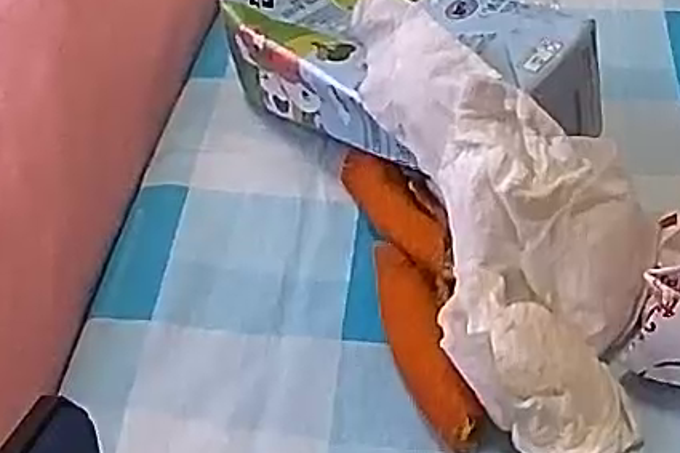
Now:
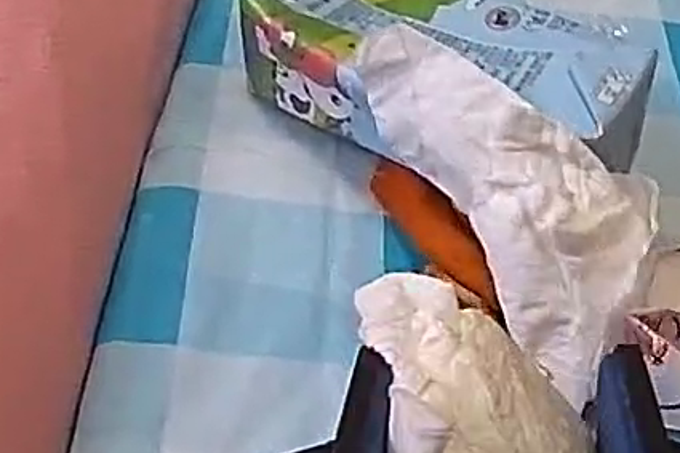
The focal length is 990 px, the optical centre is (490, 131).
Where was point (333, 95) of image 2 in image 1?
[302, 91]
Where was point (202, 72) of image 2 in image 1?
[206, 85]
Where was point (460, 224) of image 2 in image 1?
[418, 195]
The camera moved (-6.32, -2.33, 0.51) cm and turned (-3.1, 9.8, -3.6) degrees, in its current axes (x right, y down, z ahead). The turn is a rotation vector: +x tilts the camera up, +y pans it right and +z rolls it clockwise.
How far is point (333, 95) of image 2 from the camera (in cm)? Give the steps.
Same point in image 1: (302, 91)
Lens distortion: small
With the camera's turn undone = (302, 91) rotated by (3.1, -9.8, 3.6) degrees = (123, 16)
Shift in x = 123 - 333 = -210 px
Pixels from centre = 123 - 490 = -367 px
Depth = (focal length × move right - pixels from centre × move ahead) / shift = (990 × (-6.32) - (-367) × 0.51) / (-210) = (-6256.8 - (-187.17)) / (-210) = -6069.63 / (-210) = 28.9 cm
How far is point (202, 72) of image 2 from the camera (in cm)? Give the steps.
Same point in image 1: (206, 85)
Lens distortion: too large to triangulate
Estimated depth ≈ 32.1 cm
